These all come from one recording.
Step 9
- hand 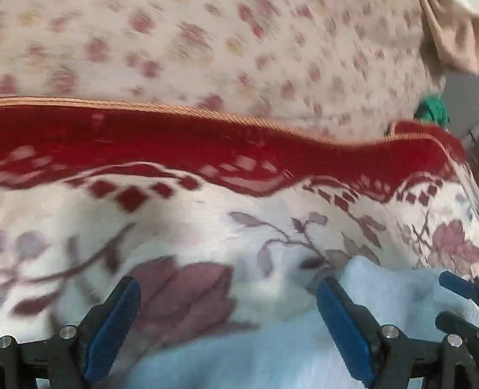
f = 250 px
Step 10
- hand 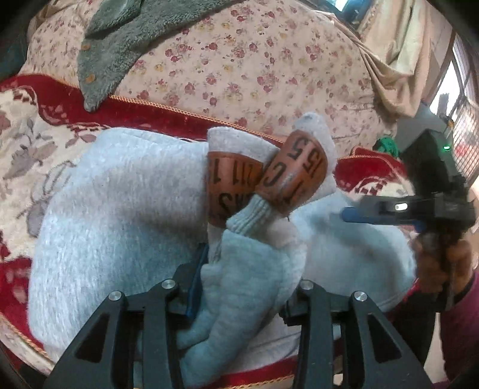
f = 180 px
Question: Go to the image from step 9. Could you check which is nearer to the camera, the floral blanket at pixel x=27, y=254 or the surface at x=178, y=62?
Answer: Pretty sure it's the floral blanket at pixel x=27, y=254.

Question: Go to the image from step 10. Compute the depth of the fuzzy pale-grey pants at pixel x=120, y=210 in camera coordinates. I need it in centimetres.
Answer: About 10.5 cm from the camera.

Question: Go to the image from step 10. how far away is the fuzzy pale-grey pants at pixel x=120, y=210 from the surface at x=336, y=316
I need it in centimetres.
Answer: 13.9 cm

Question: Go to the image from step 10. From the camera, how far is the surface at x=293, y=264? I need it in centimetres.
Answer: That's 7.6 cm.

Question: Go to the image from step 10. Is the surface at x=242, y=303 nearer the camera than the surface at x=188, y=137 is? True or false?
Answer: true

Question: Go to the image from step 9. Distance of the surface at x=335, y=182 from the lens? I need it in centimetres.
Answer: 38.1 cm.

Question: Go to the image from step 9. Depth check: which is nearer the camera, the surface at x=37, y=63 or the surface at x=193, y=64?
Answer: The surface at x=37, y=63, I think.

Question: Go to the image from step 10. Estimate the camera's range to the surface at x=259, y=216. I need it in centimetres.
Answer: The surface at x=259, y=216 sits about 7.7 cm away.

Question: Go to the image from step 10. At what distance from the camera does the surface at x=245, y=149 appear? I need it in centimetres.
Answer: The camera is 8.4 cm from the surface at x=245, y=149.

